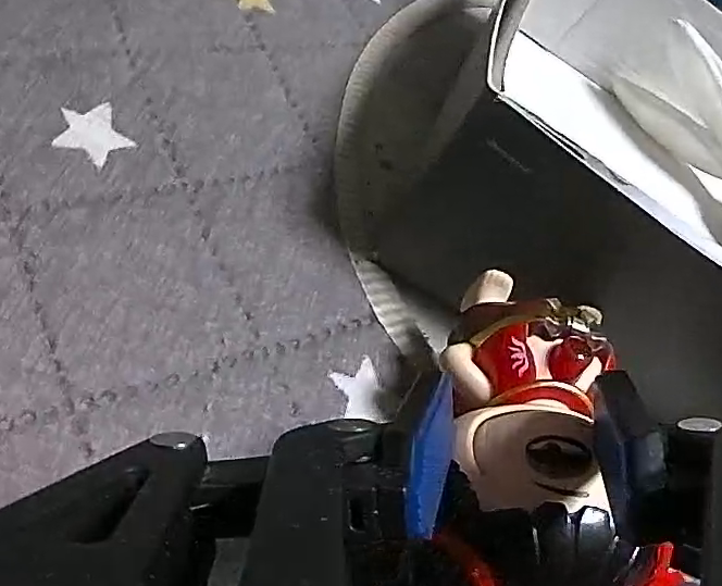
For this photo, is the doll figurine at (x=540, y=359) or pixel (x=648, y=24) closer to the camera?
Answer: The doll figurine at (x=540, y=359)
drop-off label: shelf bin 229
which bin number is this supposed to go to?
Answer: bin 229
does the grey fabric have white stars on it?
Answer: yes, it does
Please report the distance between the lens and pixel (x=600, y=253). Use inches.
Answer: Roughly 8.2 inches
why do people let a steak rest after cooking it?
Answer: resting helps the meat hold onto its juices when you cut it.
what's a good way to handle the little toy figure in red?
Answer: hold it gently around the sturdy part of its head or body so the thin arms don't get bent or snapped.
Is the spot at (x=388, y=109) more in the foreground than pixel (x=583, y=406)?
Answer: No
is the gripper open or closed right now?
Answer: it's closed around the toy figure, with the figure keeping the jaws apart.
